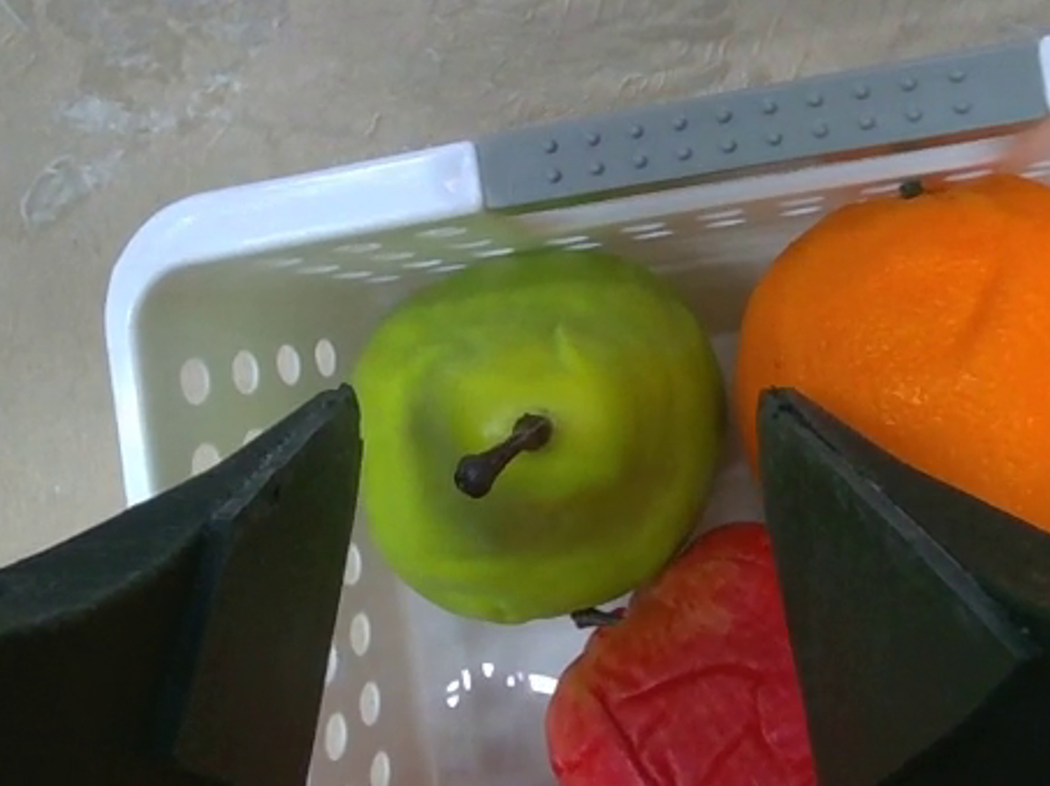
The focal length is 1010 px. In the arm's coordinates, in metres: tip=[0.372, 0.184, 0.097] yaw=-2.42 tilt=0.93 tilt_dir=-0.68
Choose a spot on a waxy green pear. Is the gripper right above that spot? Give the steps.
Waxy green pear: pixel (543, 376)
Going straight down, the gripper lands at: (557, 428)
Offset right in the picture ≈ -0.001 m
Offset up in the picture ≈ 0.008 m
Picture right, in the arm's axes = (cos(yaw), sin(yaw)) = (cos(-2.42), sin(-2.42)) = (-0.751, -0.661)
Picture up, in the arm's axes = (-sin(yaw), cos(yaw)) = (0.661, -0.751)
Move = offset right * picture right + offset up * picture up = -0.001 * (-0.751, -0.661) + 0.008 * (0.661, -0.751) = (0.006, -0.005) m
New position = tip + move = (0.372, 0.184) + (0.006, -0.005) = (0.378, 0.179) m
Distance to move = sqrt(0.006^2 + (-0.005)^2) = 0.008 m
Lined up (within 0.02 m)? 0.008 < 0.02, so yes
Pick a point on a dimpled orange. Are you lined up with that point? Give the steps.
Dimpled orange: pixel (972, 353)
Going straight down, the gripper lands at: (557, 428)
Offset right in the picture ≈ 0.059 m
Offset up in the picture ≈ 0.012 m
Picture right, in the arm's axes = (cos(yaw), sin(yaw)) = (cos(-2.42), sin(-2.42)) = (-0.751, -0.661)
Picture up, in the arm's axes = (-sin(yaw), cos(yaw)) = (0.661, -0.751)
Move = offset right * picture right + offset up * picture up = 0.059 * (-0.751, -0.661) + 0.012 * (0.661, -0.751) = (-0.036, -0.048) m
New position = tip + move = (0.372, 0.184) + (-0.036, -0.048) = (0.336, 0.136) m
Distance to move = sqrt((-0.036)^2 + (-0.048)^2) = 0.060 m
Lined up (within 0.02 m)? 0.060 >= 0.02, so no
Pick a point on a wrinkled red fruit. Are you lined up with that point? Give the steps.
Wrinkled red fruit: pixel (682, 712)
Going straight down, the gripper lands at: (557, 428)
Offset right in the picture ≈ 0.016 m
Offset up in the picture ≈ -0.046 m
Picture right, in the arm's axes = (cos(yaw), sin(yaw)) = (cos(-2.42), sin(-2.42)) = (-0.751, -0.661)
Picture up, in the arm's axes = (-sin(yaw), cos(yaw)) = (0.661, -0.751)
Move = offset right * picture right + offset up * picture up = 0.016 * (-0.751, -0.661) + (-0.046) * (0.661, -0.751) = (-0.042, 0.024) m
New position = tip + move = (0.372, 0.184) + (-0.042, 0.024) = (0.330, 0.208) m
Distance to move = sqrt((-0.042)^2 + 0.024^2) = 0.048 m
Lined up (within 0.02 m)? 0.048 >= 0.02, so no
